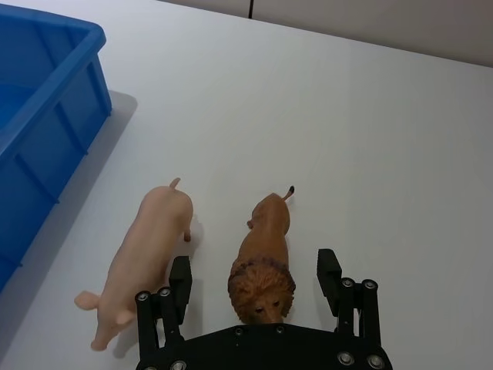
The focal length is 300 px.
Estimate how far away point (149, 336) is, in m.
0.128
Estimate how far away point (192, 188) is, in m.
0.243
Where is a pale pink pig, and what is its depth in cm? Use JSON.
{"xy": [137, 269], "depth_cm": 15.7}
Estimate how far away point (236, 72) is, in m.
0.335
